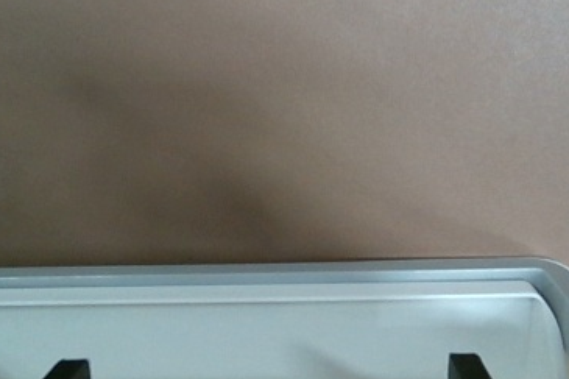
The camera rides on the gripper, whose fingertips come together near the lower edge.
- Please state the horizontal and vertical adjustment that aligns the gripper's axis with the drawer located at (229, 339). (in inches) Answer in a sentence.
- The in-plane displacement from the gripper axis to the drawer located at (229, 339) amounts to 0.9 inches left and 0.9 inches down.
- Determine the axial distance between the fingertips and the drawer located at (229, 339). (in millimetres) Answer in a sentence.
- The gripper's remaining advance to be level with the drawer located at (229, 339) is 70 millimetres.
